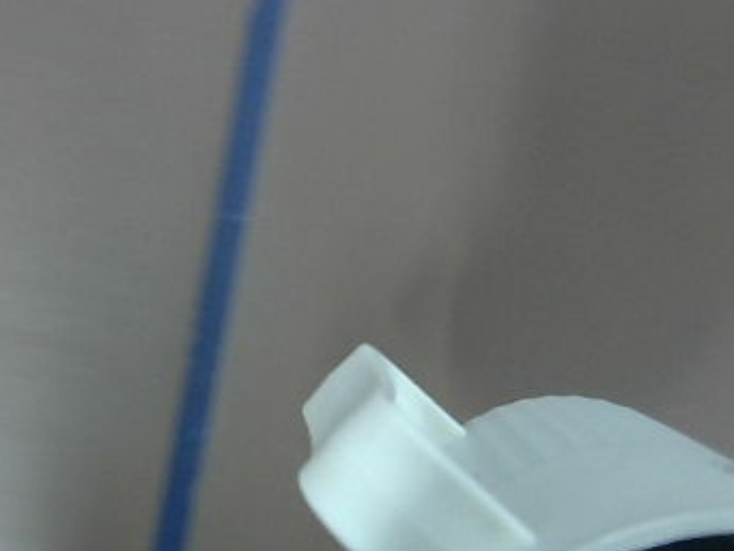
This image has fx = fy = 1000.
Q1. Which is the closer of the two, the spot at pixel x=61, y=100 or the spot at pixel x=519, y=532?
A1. the spot at pixel x=519, y=532

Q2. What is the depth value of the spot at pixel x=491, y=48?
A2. 287mm

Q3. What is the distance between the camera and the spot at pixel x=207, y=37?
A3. 275mm

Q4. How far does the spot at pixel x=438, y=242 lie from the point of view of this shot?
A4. 288mm

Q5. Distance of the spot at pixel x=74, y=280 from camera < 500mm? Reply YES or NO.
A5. YES

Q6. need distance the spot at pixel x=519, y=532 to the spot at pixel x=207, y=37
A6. 186mm

